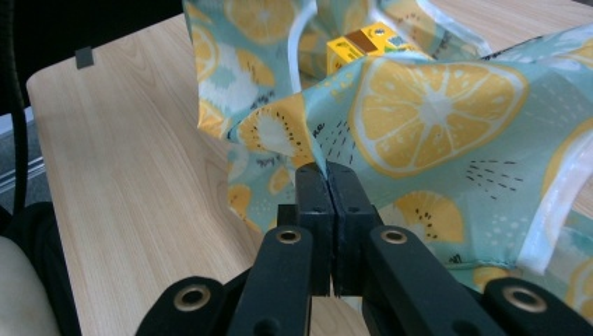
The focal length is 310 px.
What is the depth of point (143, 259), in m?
0.223
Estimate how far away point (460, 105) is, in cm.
10.3
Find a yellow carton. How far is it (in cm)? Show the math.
Position in the image: (375, 39)
Edges: (327, 55), (397, 36)
Span in pixels = sqrt((397 - 327)^2 + (55 - 36)^2) = 73 px
Real span ≈ 4.1 cm
Distance from the camera = focal length * real span / span in pixels = 310 * 4.1 / 73 = 17.4 cm
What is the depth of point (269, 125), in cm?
14.5
